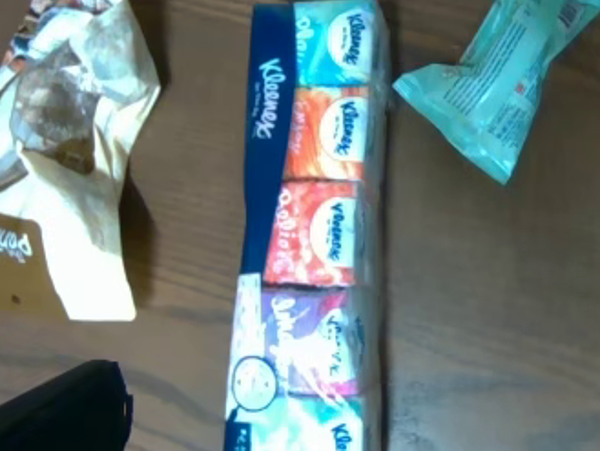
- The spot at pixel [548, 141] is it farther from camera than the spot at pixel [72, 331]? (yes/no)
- no
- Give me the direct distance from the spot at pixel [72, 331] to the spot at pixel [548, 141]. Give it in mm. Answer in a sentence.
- That's roughly 321 millimetres.
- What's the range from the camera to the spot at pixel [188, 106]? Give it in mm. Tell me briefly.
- Close to 406 millimetres.
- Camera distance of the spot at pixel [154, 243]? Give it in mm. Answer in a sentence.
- That's 401 millimetres.
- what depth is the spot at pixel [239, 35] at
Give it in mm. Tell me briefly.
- Roughly 403 millimetres from the viewpoint.
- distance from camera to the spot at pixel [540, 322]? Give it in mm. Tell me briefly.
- 330 millimetres.
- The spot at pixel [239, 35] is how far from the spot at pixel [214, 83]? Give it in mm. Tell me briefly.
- About 36 millimetres.
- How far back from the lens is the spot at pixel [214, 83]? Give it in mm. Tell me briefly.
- 404 millimetres, roughly.
